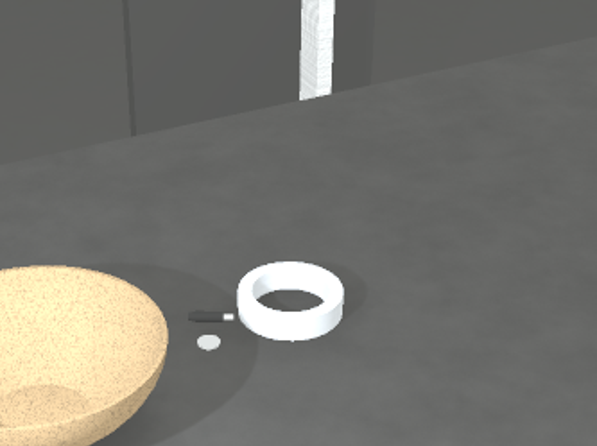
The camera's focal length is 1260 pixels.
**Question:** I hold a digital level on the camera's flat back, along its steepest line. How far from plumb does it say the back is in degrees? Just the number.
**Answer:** 31

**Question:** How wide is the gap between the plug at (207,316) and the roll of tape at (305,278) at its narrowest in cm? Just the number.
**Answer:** 0.6

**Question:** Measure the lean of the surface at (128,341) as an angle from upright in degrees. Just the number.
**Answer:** 38

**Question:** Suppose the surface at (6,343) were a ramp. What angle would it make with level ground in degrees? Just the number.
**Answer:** 44

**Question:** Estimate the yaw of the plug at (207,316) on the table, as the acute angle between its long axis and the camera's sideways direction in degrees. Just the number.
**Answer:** 1

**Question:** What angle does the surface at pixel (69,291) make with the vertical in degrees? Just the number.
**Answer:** 21

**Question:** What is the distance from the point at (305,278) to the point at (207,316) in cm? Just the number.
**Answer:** 11.2

